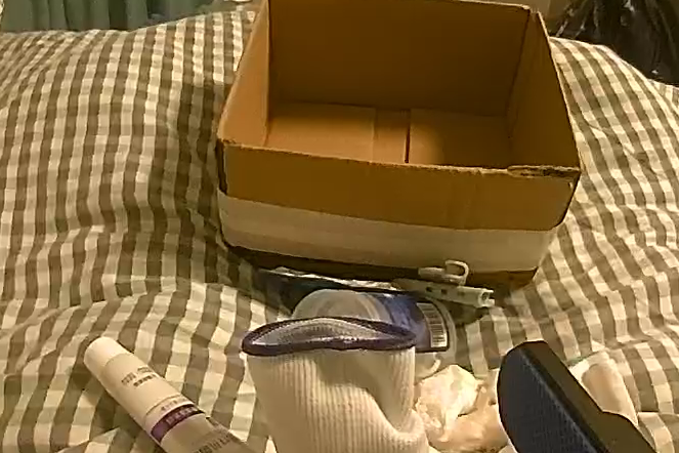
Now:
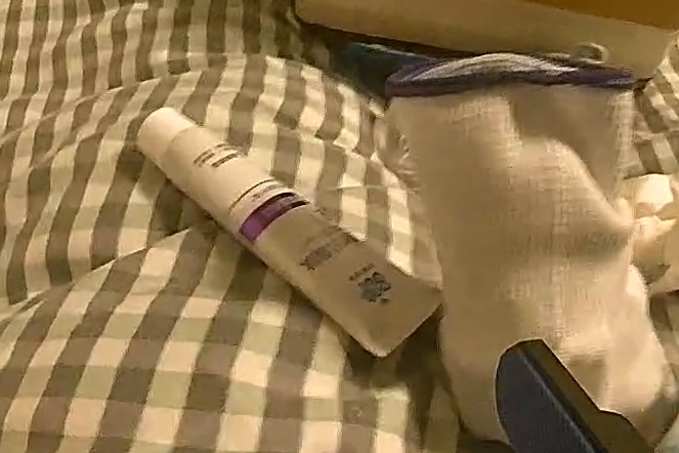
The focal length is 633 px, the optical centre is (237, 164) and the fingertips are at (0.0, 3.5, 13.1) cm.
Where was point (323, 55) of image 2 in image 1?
[246, 273]
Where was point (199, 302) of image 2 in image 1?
out of view
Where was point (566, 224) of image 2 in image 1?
[357, 442]
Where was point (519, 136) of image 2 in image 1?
[323, 384]
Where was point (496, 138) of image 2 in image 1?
[306, 386]
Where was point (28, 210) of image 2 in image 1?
[4, 405]
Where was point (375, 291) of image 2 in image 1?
out of view
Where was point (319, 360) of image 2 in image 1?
out of view
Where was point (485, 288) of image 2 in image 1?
out of view
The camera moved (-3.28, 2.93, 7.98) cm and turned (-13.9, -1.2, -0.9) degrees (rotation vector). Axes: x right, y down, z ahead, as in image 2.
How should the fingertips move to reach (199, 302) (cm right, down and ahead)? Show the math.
In image 1: out of view, so can't triangulate
Depth ≈ 17.2 cm
Right of the camera = (x - centre x) * depth / focal length = (199 - 237) * 17.2 / 633 = -1.0 cm
Down from the camera = (y - centre y) * depth / focal length = (302 - 164) * 17.2 / 633 = 3.7 cm
Offset = (right, down, depth) - fingertips = (-1.0, 3.7, 17.2) - (0.0, 3.5, 13.1) = (-1.0, 0.2, 4.1) cm
Between the fingers? no
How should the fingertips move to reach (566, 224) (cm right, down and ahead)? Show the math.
In image 1: (357, 442)
Lens distortion: too large to triangulate
Depth ≈ 13.2 cm
Right of the camera ≈ 7.6 cm
Down from the camera ≈ 1.4 cm
Offset = (right, down, depth) - fingertips = (7.6, 1.4, 13.2) - (0.0, 3.5, 13.1) = (7.6, -2.1, 0.1) cm
Between the fingers? no
